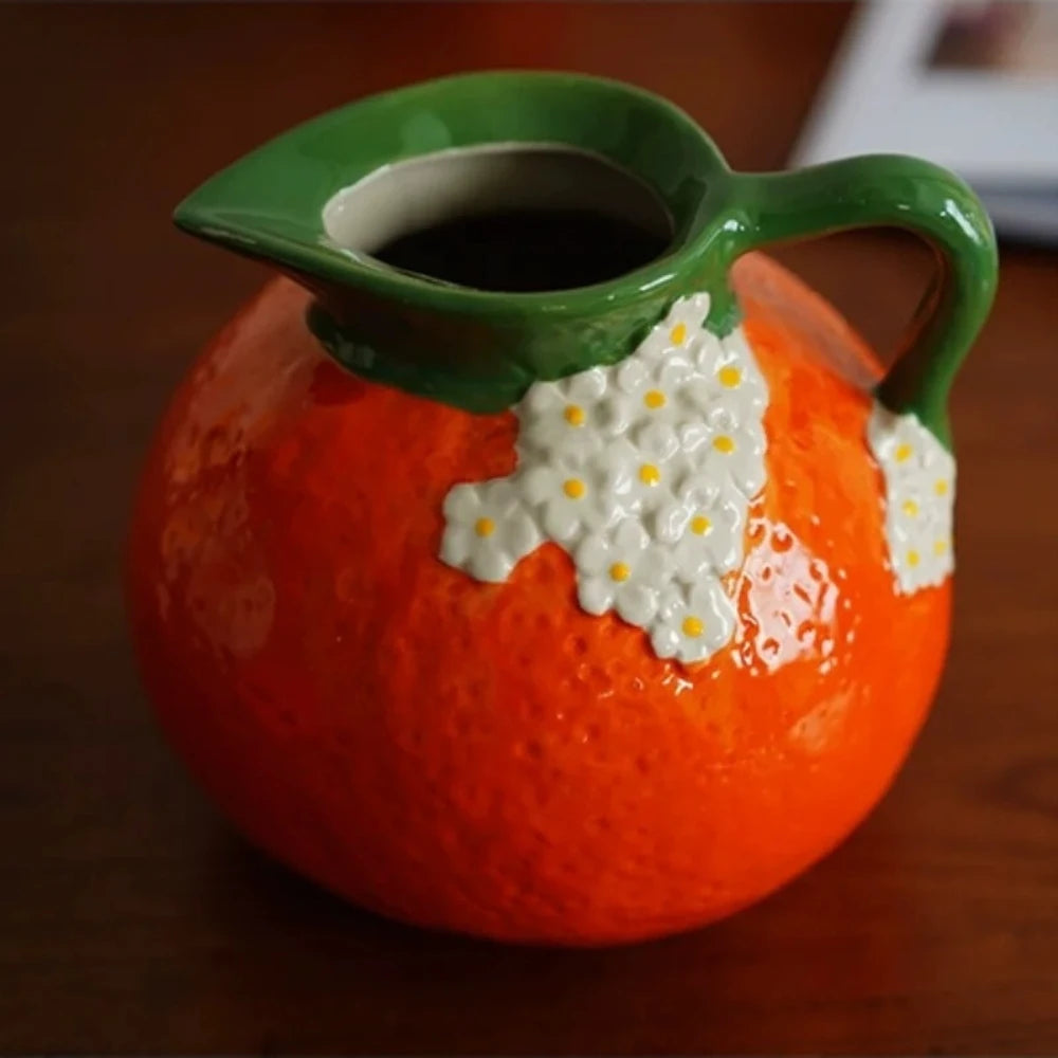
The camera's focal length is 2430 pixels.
### i need the depth for the orange ceramic pitcher at (548, 511)
In cm, please.
Approx. 41.0cm

### How far are pixel (790, 449) and the orange ceramic pitcher at (548, 511) from each other, in cm?
Approx. 4.7cm

### What's the distance from my viewpoint to the pitcher opening, in cm?
Approx. 46.1cm

### Looking at this photo, would you say pixel (1018, 723) is nearer to the camera than pixel (790, 449)? (yes/no)
No

### closer to camera: pixel (437, 405) or pixel (56, 893)?
Pixel (437, 405)

### If you stretched a string from the pitcher opening at (504, 219) straight to pixel (56, 893), how long would it be, in cm?
Approx. 16.0cm

### how far between pixel (1018, 723) and pixel (437, 405)
In cm, please.
Approx. 16.3cm

